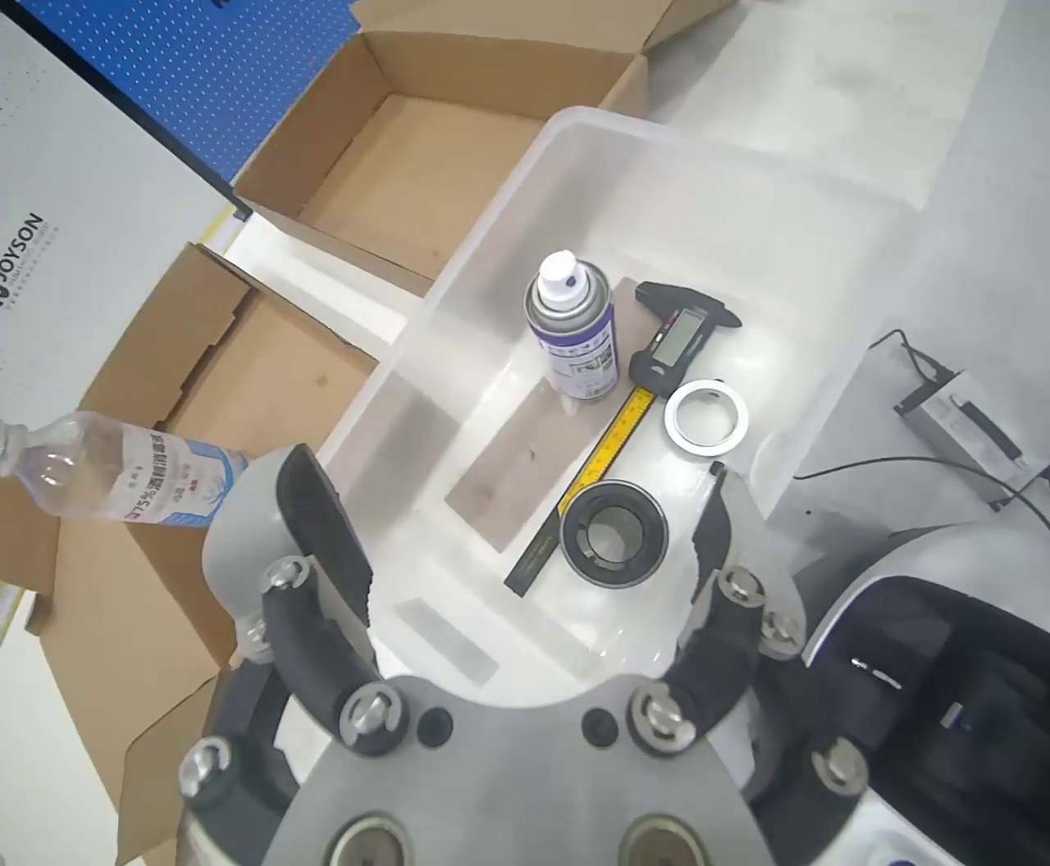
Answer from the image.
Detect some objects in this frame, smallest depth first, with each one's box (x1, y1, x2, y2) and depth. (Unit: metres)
black plastic part: [751, 735, 860, 866], 0.055 m
black plastic part: [186, 663, 299, 866], 0.058 m
black plastic part: [581, 708, 619, 749], 0.061 m
black plastic part: [417, 708, 454, 749], 0.061 m
black plastic part: [262, 574, 380, 739], 0.071 m
black plastic part: [661, 586, 763, 737], 0.071 m
spray can: [524, 250, 619, 399], 0.183 m
white ring: [664, 379, 749, 458], 0.244 m
black plastic part: [504, 506, 560, 597], 0.257 m
black plastic part: [628, 282, 741, 399], 0.267 m
cardboard box: [0, 247, 375, 866], 0.282 m
translucent plastic bin: [322, 108, 910, 704], 0.298 m
cardboard box: [235, 0, 729, 295], 0.396 m

